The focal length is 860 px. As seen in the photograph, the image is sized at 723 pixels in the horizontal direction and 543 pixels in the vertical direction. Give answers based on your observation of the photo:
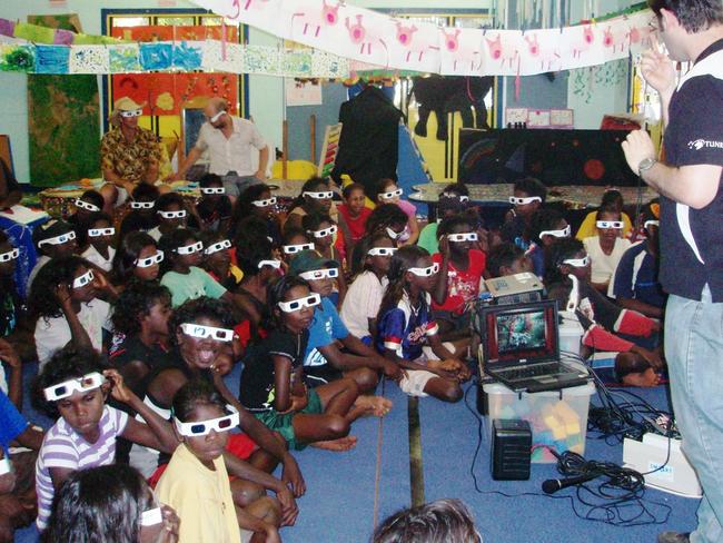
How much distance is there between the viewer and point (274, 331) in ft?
14.5

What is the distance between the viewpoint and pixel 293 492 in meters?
3.95

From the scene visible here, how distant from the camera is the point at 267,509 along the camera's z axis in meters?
3.46

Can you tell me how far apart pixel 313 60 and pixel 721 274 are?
19.8ft

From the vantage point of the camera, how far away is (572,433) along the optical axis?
426cm

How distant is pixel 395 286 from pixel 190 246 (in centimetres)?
133

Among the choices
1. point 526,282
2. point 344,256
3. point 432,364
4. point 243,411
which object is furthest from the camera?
point 344,256

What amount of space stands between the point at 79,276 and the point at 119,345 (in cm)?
61

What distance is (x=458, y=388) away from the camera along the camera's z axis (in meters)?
5.12

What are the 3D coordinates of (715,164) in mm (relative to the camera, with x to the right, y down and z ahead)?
(992, -300, 2410)

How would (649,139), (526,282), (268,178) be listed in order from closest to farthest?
(649,139), (526,282), (268,178)

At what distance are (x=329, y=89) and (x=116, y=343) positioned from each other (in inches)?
335

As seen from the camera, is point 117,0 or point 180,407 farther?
point 117,0

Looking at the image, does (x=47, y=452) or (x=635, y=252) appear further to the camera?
(x=635, y=252)

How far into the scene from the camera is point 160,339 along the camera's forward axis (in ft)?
13.8

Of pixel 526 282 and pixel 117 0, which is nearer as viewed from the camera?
pixel 526 282

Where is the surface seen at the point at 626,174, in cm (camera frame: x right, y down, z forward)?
(269, -99, 874)

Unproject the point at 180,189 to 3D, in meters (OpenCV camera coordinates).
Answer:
(-1.72, -0.78, 8.18)

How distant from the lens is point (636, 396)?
5180 millimetres

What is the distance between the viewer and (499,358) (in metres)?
4.36

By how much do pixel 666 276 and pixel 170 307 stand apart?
8.07ft

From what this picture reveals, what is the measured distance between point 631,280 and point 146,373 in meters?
3.34

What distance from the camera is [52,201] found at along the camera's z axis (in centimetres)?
793
